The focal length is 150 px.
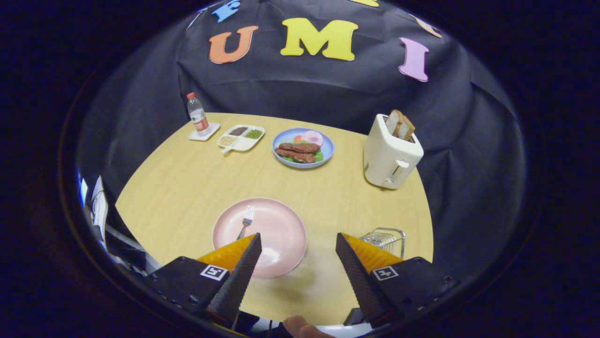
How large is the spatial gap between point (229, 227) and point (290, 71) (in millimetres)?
725

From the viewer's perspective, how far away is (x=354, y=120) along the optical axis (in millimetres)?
669

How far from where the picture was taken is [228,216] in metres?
0.296

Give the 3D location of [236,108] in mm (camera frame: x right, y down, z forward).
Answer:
(-384, -411, 714)

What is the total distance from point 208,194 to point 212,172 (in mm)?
89

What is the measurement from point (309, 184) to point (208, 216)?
28.3 cm

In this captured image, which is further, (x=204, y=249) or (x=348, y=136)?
(x=348, y=136)

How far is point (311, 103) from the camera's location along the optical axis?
2.111ft

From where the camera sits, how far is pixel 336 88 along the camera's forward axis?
566 millimetres

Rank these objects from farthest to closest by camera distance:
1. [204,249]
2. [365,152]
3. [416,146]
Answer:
[365,152] → [416,146] → [204,249]

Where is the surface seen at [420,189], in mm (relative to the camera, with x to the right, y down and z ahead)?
(405, 70, 408)

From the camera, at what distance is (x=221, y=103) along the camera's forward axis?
69.7 cm

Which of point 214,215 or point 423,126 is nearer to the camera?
point 214,215

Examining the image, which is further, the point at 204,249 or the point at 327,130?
the point at 327,130

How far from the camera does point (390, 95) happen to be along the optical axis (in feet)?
1.724

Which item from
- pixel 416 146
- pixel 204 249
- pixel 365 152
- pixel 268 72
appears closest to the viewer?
pixel 204 249

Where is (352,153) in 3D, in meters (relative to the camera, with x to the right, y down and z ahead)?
(0.169, -0.076, 0.510)

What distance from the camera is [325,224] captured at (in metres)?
0.322

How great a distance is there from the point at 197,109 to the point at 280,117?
16.58 inches

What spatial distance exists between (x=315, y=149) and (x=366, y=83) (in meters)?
0.451

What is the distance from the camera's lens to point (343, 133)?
60.0 cm

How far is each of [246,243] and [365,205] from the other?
0.329m

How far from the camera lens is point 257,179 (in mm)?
401
